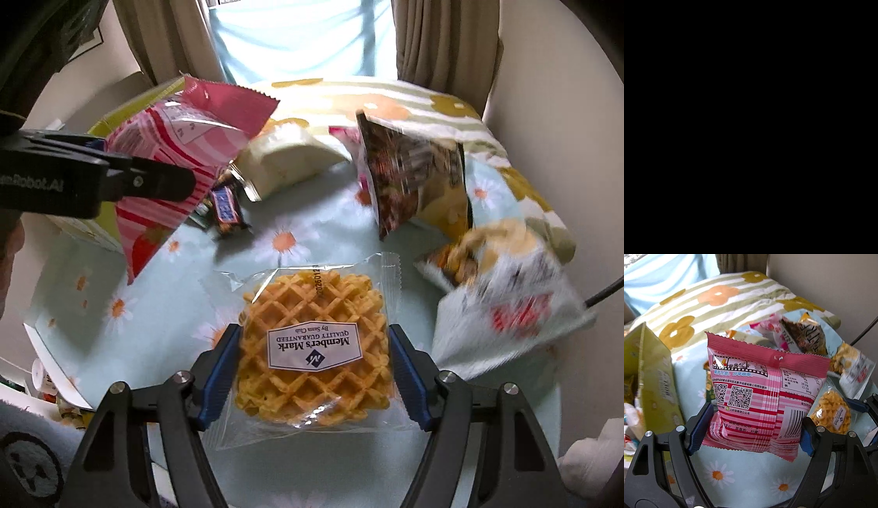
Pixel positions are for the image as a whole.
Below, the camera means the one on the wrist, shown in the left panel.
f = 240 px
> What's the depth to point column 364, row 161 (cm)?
19.5 centimeters
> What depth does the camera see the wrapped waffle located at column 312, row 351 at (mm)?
101 millimeters
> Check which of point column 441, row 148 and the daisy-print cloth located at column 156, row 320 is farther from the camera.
the daisy-print cloth located at column 156, row 320
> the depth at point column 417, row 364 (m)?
0.081 meters
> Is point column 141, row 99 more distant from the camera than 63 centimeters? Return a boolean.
false
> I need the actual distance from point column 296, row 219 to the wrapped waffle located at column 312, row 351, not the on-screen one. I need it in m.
0.157 meters
